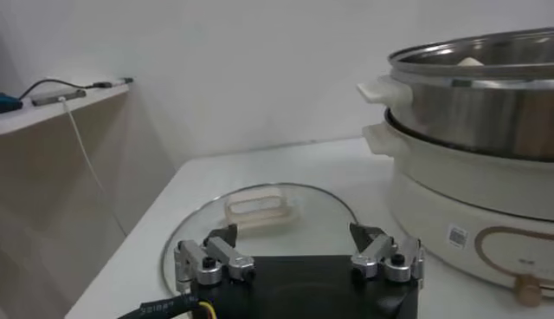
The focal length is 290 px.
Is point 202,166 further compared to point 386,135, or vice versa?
point 202,166

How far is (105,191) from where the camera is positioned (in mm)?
793

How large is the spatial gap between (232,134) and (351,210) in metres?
0.392

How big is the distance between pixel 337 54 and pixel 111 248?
86.2 cm

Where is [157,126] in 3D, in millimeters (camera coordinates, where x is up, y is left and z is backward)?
(91, 307, -713)

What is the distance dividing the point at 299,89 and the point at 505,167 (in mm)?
492

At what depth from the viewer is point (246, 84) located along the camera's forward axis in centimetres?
66.6

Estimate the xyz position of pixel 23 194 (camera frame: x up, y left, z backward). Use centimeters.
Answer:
(-9.2, 73.0, -80.3)

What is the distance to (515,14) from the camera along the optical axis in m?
0.584

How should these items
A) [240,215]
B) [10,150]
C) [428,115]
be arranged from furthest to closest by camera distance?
1. [10,150]
2. [240,215]
3. [428,115]

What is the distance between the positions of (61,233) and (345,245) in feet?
2.958

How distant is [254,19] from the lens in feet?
1.994

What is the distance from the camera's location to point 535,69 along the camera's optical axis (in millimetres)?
195

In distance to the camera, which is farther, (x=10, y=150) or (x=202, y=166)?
(x=10, y=150)

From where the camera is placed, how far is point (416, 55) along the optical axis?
0.400m

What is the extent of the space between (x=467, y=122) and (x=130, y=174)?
30.72 inches

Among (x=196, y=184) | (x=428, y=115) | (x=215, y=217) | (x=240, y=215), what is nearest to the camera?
(x=428, y=115)

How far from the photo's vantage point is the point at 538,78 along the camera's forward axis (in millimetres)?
195

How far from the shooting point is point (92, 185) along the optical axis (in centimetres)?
78.6

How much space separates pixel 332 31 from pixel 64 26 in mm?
596

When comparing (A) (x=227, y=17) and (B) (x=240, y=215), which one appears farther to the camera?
(A) (x=227, y=17)

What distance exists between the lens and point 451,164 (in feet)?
0.860

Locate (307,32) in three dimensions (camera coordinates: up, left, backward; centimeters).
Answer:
(28.1, -6.1, -61.6)
